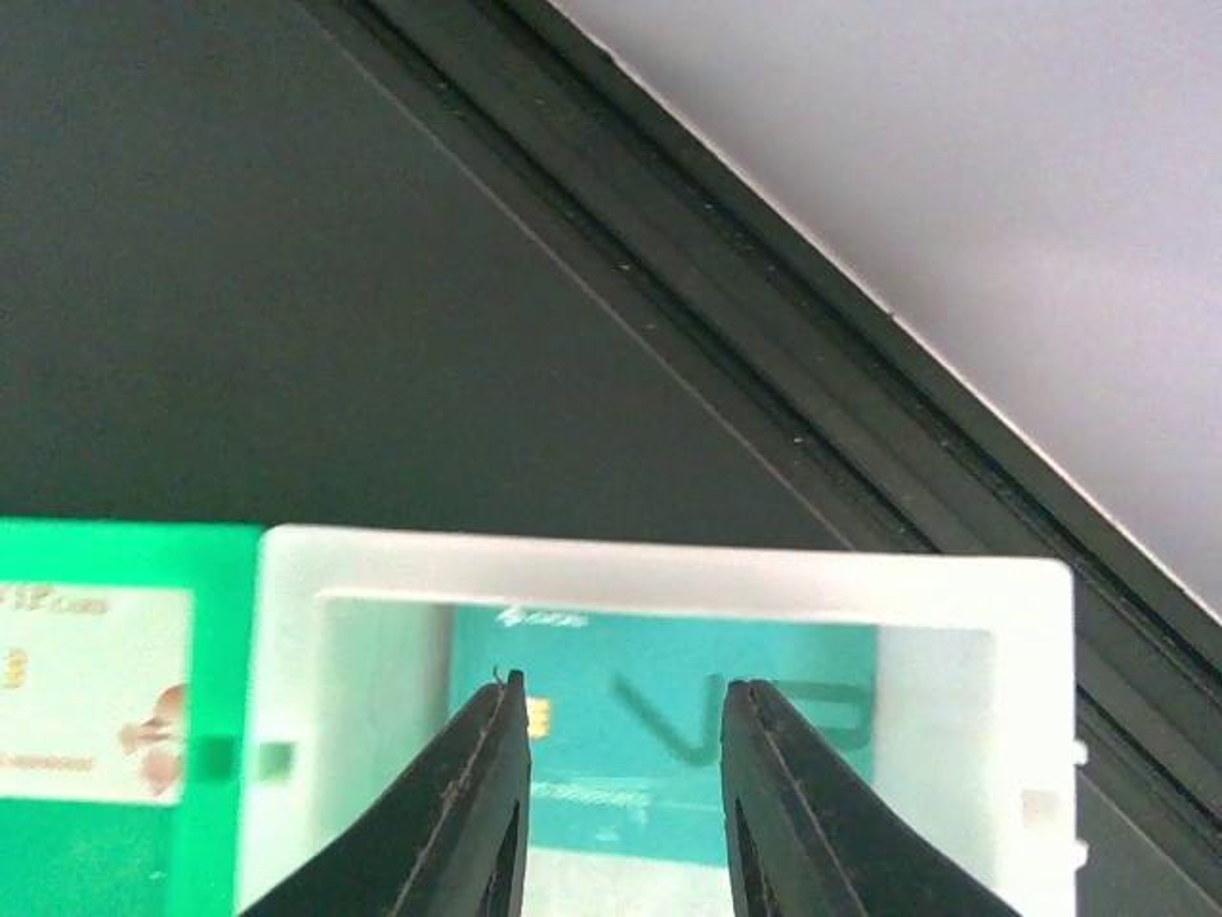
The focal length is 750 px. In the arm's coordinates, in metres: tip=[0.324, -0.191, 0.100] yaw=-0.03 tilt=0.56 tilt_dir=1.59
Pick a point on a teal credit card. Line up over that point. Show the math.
Teal credit card: pixel (625, 688)
Where the gripper would land: (633, 647)
Error right in the picture ~ -0.002 m
Error up in the picture ~ -0.008 m
Picture right, in the arm's axes = (cos(yaw), sin(yaw)) = (cos(-0.03), sin(-0.03)) = (1.000, -0.030)
Picture up, in the arm's axes = (-sin(yaw), cos(yaw)) = (0.030, 1.000)
Move = error right * picture right + error up * picture up = -0.002 * (1.000, -0.030) + (-0.008) * (0.030, 1.000) = (-0.002, -0.008) m
Target = tip + move = (0.324, -0.191) + (-0.002, -0.008) = (0.322, -0.199) m
Distance to move = sqrt((-0.002)**2 + (-0.008)**2) = 0.008 m
Lined up before the move (within 0.02 m)? 0.008 < 0.02, so yes
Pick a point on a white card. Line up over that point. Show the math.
White card: pixel (96, 660)
Where the gripper would land: (633, 647)
Error right in the picture ~ -0.126 m
Error up in the picture ~ -0.004 m
Picture right, in the arm's axes = (cos(yaw), sin(yaw)) = (cos(-0.03), sin(-0.03)) = (1.000, -0.030)
Picture up, in the arm's axes = (-sin(yaw), cos(yaw)) = (0.030, 1.000)
Move = error right * picture right + error up * picture up = -0.126 * (1.000, -0.030) + (-0.004) * (0.030, 1.000) = (-0.126, 0.000) m
Target = tip + move = (0.324, -0.191) + (-0.126, 0.000) = (0.198, -0.191) m
Distance to move = sqrt((-0.126)**2 + 0.000**2) = 0.126 m
Lined up before the move (within 0.02 m)? 0.126 >= 0.02, so no
